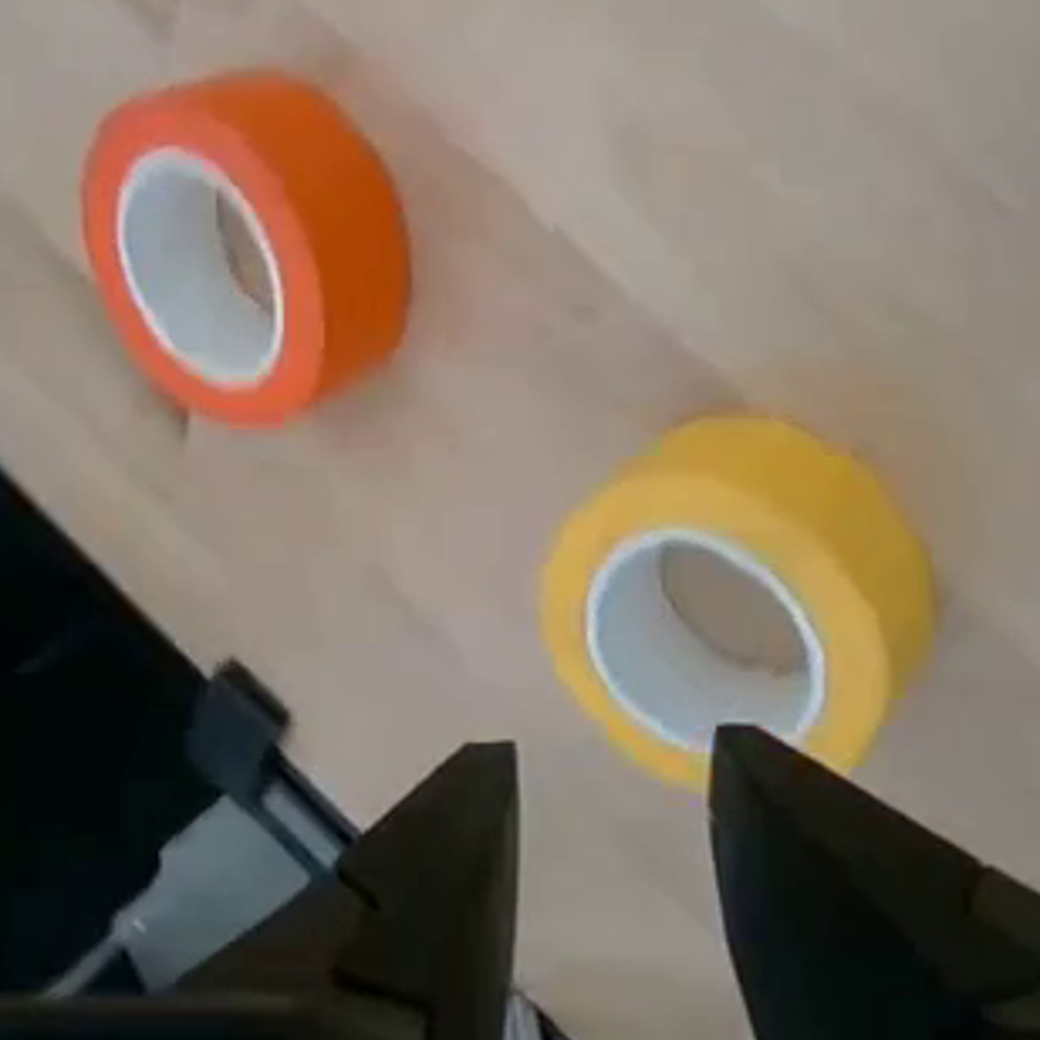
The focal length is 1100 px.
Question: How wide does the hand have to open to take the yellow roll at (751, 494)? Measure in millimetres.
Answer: 62

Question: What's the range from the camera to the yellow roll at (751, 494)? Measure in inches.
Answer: 6.3

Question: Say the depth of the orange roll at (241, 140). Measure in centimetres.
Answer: 18.1

